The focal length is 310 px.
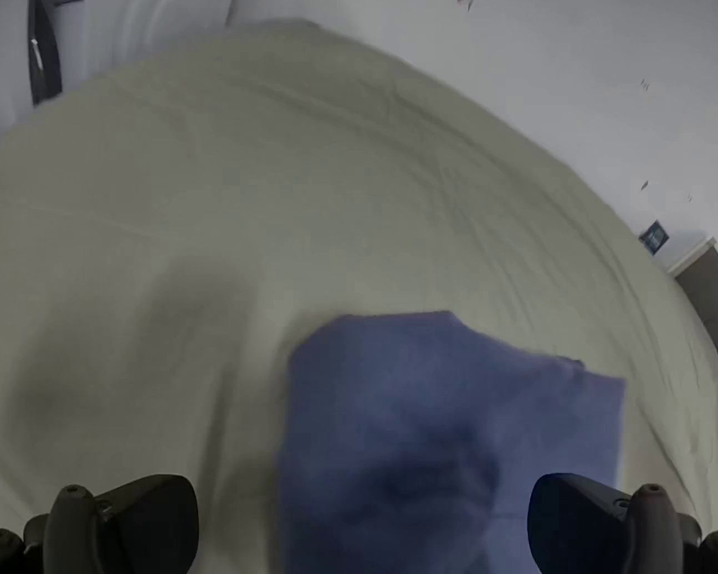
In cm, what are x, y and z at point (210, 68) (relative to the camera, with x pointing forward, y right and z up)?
(28.8, -17.0, 26.0)

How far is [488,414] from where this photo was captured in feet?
0.515

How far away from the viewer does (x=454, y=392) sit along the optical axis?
0.155 metres

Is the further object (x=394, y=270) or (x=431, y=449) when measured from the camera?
(x=394, y=270)

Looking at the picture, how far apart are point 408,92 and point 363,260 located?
427 millimetres

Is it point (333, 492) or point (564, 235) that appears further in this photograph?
point (564, 235)

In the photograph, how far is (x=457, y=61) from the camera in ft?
2.088

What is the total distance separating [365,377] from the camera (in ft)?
0.470

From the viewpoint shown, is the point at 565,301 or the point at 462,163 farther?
the point at 462,163

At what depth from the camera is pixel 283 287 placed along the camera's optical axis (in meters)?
0.155

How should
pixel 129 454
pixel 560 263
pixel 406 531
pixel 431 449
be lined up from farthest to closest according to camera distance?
pixel 560 263, pixel 431 449, pixel 406 531, pixel 129 454

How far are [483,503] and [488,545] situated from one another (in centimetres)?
2.5

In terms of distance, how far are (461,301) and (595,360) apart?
0.171m

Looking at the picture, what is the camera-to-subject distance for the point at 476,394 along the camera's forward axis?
0.160 m

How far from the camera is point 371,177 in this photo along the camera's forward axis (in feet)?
0.808

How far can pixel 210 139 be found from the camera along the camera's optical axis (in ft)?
0.672

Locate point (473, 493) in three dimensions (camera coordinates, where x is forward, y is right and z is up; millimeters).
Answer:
(128, 58, -102)

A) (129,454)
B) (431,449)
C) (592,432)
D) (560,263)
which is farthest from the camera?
(560,263)

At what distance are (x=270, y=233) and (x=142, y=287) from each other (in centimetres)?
7.5

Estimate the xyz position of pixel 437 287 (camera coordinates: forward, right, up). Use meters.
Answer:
(0.199, 0.050, 0.001)

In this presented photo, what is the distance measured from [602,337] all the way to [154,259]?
0.391 metres

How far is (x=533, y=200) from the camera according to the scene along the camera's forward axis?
39.5 cm

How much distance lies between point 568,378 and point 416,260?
15.0 centimetres
